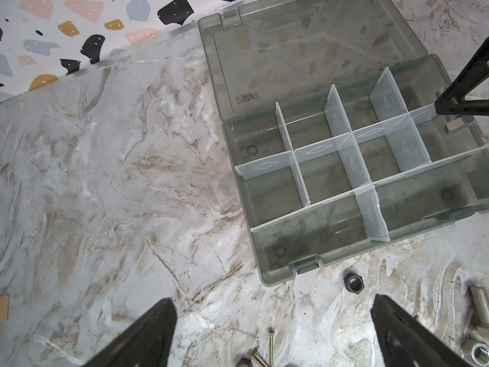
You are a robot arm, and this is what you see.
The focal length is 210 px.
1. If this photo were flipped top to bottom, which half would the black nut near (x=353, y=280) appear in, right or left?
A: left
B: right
B
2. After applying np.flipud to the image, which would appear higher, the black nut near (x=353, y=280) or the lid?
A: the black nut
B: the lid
A
